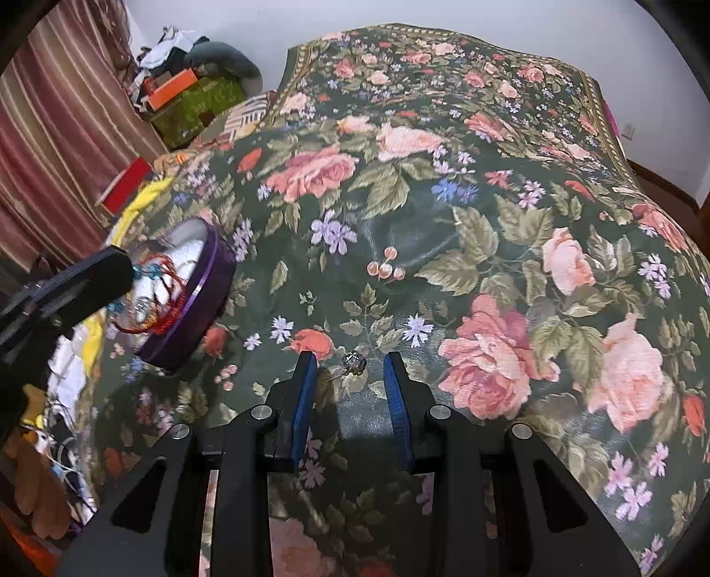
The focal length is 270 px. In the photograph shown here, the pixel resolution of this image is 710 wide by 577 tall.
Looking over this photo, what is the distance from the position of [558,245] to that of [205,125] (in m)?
1.357

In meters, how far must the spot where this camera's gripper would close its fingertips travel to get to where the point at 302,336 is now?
0.033

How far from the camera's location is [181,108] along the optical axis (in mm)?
1028

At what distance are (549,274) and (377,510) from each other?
0.137 metres

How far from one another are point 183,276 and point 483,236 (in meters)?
0.180

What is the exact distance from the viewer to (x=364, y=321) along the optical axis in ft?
0.453

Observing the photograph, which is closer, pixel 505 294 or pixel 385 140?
pixel 505 294

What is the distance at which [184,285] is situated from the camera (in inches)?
5.49

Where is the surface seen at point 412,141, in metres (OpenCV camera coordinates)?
(0.048, -0.110, 0.174)

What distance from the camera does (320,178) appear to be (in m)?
0.167

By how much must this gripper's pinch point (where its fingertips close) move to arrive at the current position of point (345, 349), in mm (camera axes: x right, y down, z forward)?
(-2, -8, 7)

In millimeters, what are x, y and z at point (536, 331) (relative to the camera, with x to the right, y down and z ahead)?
(90, 18, 106)

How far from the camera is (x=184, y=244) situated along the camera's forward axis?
6.76 inches

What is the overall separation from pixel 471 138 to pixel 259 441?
251 mm

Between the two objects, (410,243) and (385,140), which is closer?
(410,243)

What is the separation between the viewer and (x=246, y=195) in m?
0.189

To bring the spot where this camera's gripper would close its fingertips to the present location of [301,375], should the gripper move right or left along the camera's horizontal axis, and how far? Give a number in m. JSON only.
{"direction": "left", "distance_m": 0.017}

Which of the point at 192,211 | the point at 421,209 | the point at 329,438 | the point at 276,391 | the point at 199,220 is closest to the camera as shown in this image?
the point at 276,391

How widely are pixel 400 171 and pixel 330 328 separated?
0.103 meters

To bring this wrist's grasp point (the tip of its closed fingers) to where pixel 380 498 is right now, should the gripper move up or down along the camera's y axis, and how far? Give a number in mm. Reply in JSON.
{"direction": "down", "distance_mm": 53}

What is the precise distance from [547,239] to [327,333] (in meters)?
0.128

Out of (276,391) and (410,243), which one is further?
(410,243)

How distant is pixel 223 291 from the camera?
6.50 inches

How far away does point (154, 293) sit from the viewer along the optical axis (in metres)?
0.158

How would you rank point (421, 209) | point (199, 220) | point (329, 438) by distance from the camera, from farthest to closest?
point (199, 220), point (421, 209), point (329, 438)

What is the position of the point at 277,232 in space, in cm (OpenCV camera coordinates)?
(-4.3, -3.8, 16.4)

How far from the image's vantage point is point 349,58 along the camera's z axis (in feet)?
1.375
